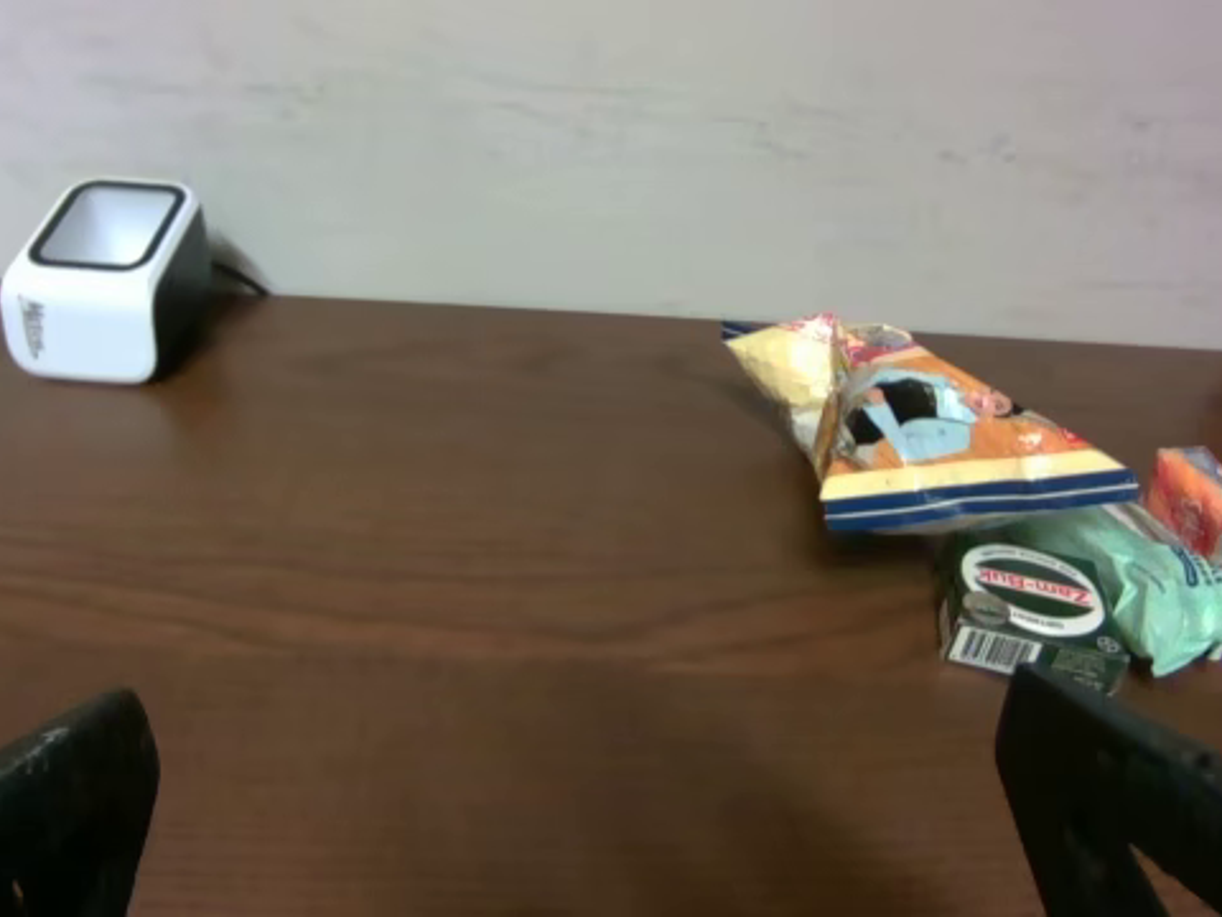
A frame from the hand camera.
1. To approach the white barcode scanner, should a gripper at the image's centre head left or right in the picture?
Left
2. Which way should the camera pan to bring the small green box at pixel (1022, 607) to the middle of the frame: left or right?
Right
